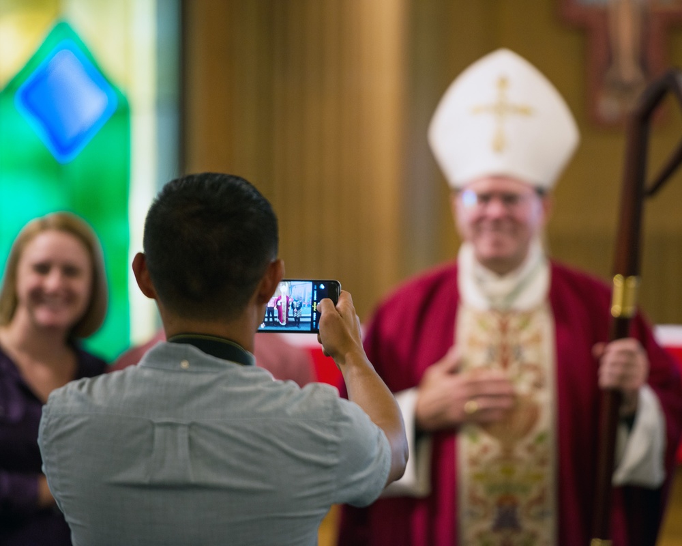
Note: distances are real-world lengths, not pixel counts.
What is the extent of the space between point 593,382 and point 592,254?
5.03 meters

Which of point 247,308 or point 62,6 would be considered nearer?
point 247,308

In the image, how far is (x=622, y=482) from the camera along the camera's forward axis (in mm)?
5848

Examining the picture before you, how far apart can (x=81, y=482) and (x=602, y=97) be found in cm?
897

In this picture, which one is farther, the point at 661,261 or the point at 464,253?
the point at 661,261

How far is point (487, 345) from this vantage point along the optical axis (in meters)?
6.35

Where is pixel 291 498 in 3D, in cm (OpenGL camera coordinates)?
(-6, -28, -228)

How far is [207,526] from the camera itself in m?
2.23

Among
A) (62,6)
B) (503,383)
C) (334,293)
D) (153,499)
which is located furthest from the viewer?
(62,6)

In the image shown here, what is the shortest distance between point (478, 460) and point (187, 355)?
3821 millimetres

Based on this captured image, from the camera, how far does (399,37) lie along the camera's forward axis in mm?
9734

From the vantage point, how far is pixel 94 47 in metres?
10.1

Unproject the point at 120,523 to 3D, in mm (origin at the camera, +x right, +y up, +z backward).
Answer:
(-273, -310, -2270)

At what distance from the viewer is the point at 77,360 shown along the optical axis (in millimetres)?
5488

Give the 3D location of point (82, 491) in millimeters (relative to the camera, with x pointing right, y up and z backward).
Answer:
(-323, -273, -2295)

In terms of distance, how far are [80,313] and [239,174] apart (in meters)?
4.62

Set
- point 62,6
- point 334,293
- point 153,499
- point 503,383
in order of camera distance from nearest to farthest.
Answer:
point 153,499
point 334,293
point 503,383
point 62,6

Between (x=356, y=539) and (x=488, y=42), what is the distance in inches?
218

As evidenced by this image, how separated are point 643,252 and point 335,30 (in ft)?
8.05

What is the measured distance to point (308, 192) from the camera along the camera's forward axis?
9828mm

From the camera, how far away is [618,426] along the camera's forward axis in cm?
541

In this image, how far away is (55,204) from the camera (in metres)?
9.89

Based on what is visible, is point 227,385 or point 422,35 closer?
point 227,385
